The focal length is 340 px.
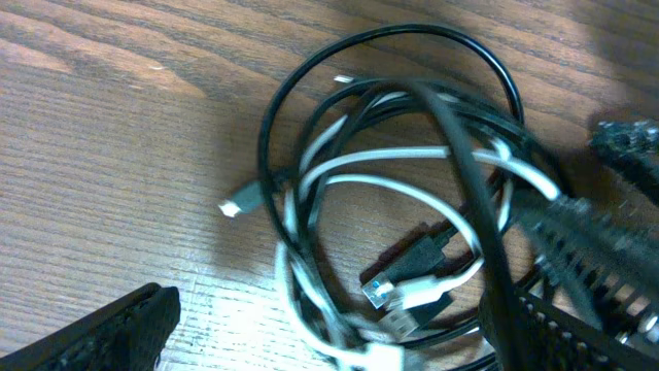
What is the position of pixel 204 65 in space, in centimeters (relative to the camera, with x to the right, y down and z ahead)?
(-5.8, -5.5, 15.1)

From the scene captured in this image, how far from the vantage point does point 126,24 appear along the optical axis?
0.15 metres

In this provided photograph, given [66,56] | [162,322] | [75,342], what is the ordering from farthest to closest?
[66,56]
[162,322]
[75,342]

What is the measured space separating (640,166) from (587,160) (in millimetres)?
20

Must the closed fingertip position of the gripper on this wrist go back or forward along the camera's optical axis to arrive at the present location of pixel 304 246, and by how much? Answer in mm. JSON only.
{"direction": "forward", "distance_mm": 57}

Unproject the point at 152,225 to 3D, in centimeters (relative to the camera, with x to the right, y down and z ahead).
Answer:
(-8.2, 1.8, 15.1)

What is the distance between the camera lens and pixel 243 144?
0.15m

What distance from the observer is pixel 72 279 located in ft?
0.49

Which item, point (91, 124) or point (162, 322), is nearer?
point (162, 322)

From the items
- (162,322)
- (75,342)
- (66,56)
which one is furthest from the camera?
(66,56)

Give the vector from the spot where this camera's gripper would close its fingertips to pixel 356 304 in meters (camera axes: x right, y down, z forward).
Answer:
(0.012, 0.022, 0.062)

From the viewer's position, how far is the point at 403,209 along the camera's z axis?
0.16 metres

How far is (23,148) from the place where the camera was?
0.485ft

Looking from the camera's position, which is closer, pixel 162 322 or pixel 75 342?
pixel 75 342

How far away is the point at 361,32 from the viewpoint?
0.15 meters

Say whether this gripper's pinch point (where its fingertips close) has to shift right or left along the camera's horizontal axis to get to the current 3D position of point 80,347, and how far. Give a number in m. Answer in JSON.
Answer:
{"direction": "left", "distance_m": 0.047}

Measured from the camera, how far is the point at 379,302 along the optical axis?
15.5 cm

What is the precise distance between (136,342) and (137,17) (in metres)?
0.14

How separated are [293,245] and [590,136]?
0.500 ft

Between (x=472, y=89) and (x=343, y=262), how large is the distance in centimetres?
10.2

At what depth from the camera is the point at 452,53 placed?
0.516ft

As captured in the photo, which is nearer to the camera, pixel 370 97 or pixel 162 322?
pixel 162 322

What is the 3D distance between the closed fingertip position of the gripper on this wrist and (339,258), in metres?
0.06

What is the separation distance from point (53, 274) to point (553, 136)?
24.2cm

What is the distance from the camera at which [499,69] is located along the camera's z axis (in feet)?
0.51

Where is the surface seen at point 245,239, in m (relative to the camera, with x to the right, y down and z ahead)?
(-0.040, 0.025, 0.154)

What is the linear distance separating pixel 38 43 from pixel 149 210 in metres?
0.09
